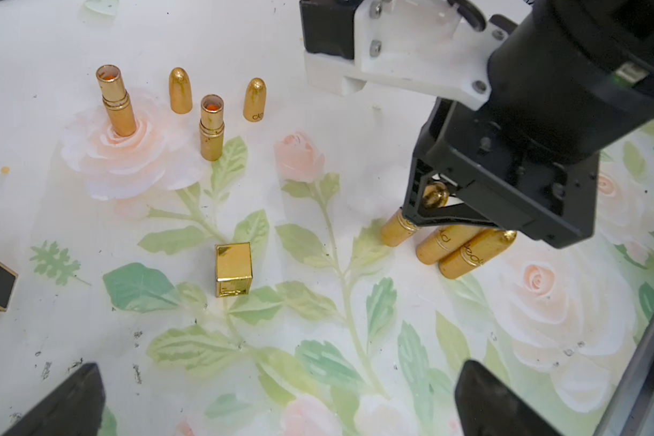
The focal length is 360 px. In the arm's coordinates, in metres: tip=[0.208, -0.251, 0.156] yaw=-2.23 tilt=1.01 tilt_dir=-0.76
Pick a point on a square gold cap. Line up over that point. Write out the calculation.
Square gold cap: pixel (234, 270)
Where the gripper would land: (247, 399)
Offset right in the image ~ -0.014 m
Offset up in the image ~ 0.067 m
Image right, in the arm's axes = (cos(yaw), sin(yaw)) = (cos(-2.23), sin(-2.23)) = (-0.612, -0.790)
Image up, in the arm's axes = (-sin(yaw), cos(yaw)) = (0.790, -0.612)
Move = offset right * image right + offset up * image up = -0.014 * (-0.612, -0.790) + 0.067 * (0.790, -0.612) = (0.061, -0.030) m
Target = tip + move = (0.208, -0.251) + (0.061, -0.030) = (0.269, -0.281) m
Distance to move = sqrt(0.061**2 + (-0.030)**2) = 0.068 m
Lined up before moving (within 0.02 m)? 0.068 >= 0.02, so no
